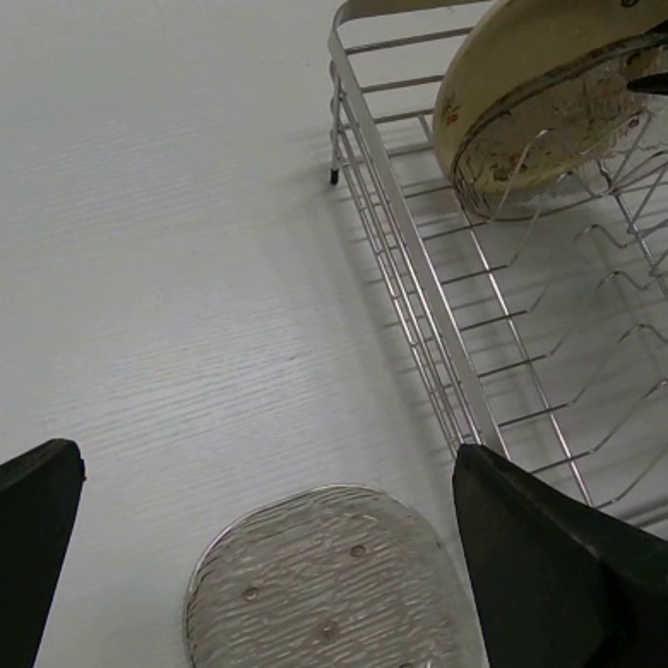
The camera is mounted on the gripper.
(1) Tell me the distance from the camera to the translucent speckled plate seen at x=336, y=646.
Solution: ~13.8 inches
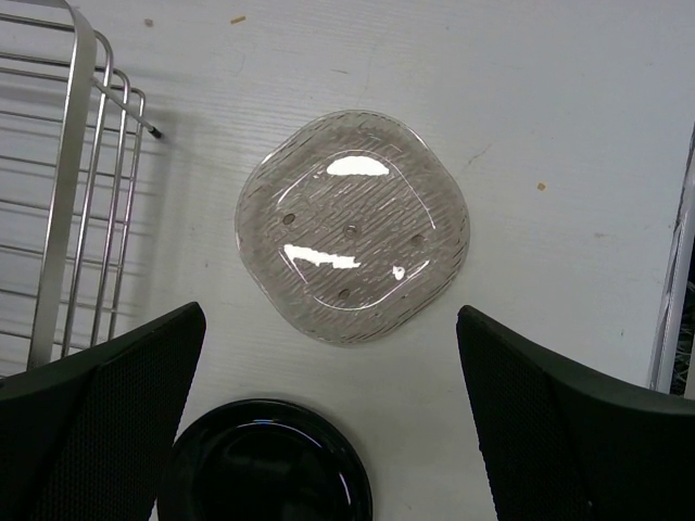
(2) Tell me the distance from the camera to the translucent speckled plate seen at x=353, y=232.
Solution: ~11.8 inches
